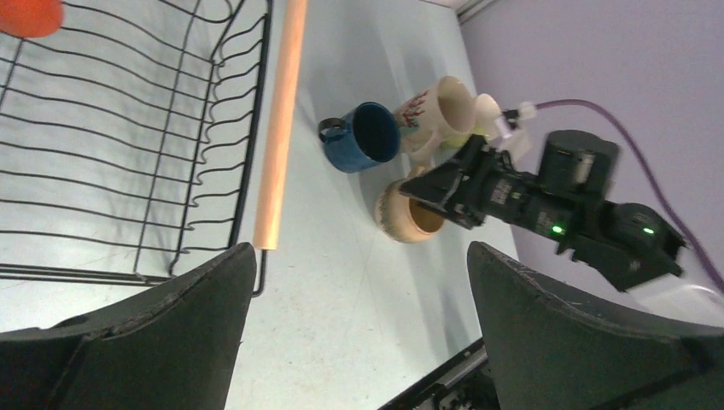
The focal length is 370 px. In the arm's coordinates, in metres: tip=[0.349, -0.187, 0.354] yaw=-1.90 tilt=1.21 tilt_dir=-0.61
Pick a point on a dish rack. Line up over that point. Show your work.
Dish rack: pixel (131, 94)
Spot straight below the gripper: (184, 280)
Offset right in the image ~ -0.077 m
Offset up in the image ~ 0.207 m
Image right, in the arm's axes = (cos(yaw), sin(yaw)) = (cos(-1.90), sin(-1.90)) = (-0.323, -0.946)
Image up, in the arm's axes = (-sin(yaw), cos(yaw)) = (0.946, -0.323)
Move = offset right * image right + offset up * image up = -0.077 * (-0.323, -0.946) + 0.207 * (0.946, -0.323) = (0.221, 0.006) m
New position = tip + move = (0.349, -0.187) + (0.221, 0.006) = (0.570, -0.181) m
Distance to move = sqrt(0.221**2 + 0.006**2) = 0.221 m
Lined up to begin with (within 0.02 m)? 0.221 >= 0.02, so no
